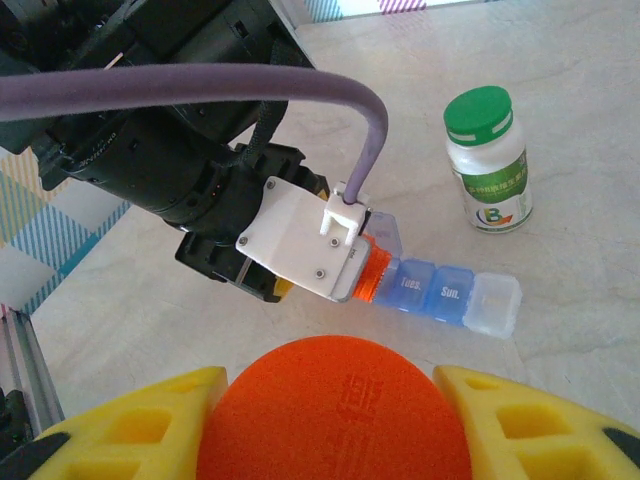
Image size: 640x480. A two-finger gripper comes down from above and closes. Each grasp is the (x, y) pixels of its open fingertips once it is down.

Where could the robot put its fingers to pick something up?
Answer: [[432, 160], [542, 129]]

